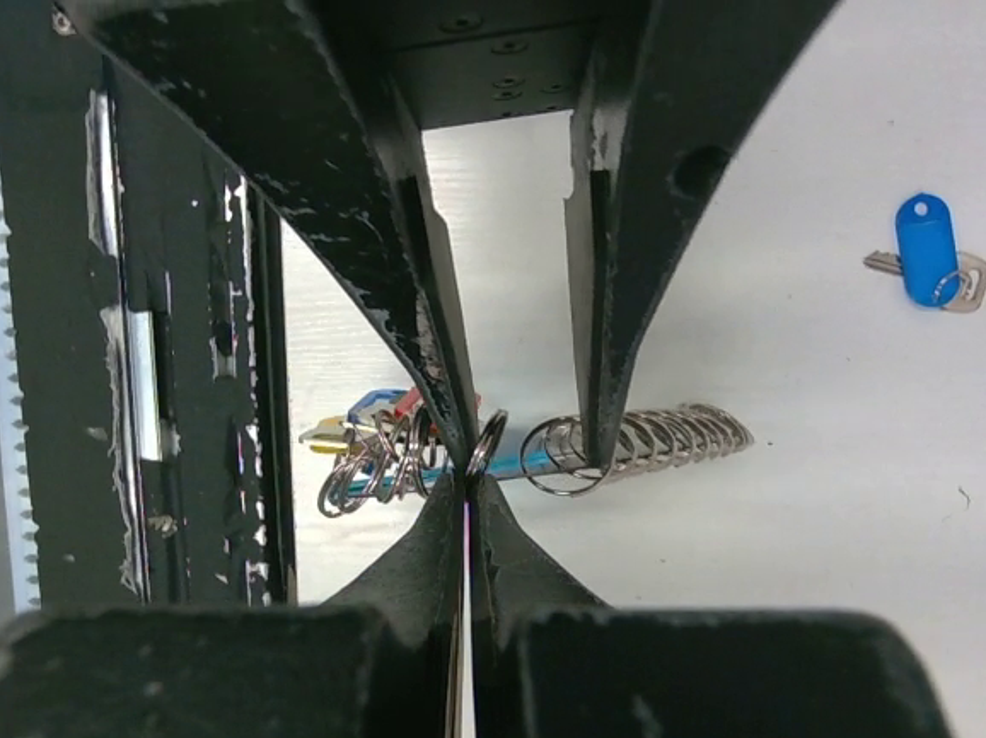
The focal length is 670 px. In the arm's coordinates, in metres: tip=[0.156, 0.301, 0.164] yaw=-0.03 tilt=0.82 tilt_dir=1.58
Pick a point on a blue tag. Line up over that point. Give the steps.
Blue tag: pixel (923, 220)
Spot straight below the gripper: (486, 423)
Offset right in the picture ≈ 0.187 m
Offset up in the picture ≈ 0.089 m
Picture right, in the arm's axes = (cos(yaw), sin(yaw)) = (cos(-0.03), sin(-0.03)) = (1.000, -0.030)
Picture up, in the arm's axes = (-sin(yaw), cos(yaw)) = (0.030, 1.000)
Move = offset right × picture right + offset up × picture up = 0.187 × (1.000, -0.030) + 0.089 × (0.030, 1.000) = (0.190, 0.083) m
Target = tip + move = (0.156, 0.301) + (0.190, 0.083) = (0.346, 0.384) m
Length of the move = √(0.190² + 0.083²) = 0.207 m
Lined up already (within 0.02 m)? 0.207 ≥ 0.02, so no
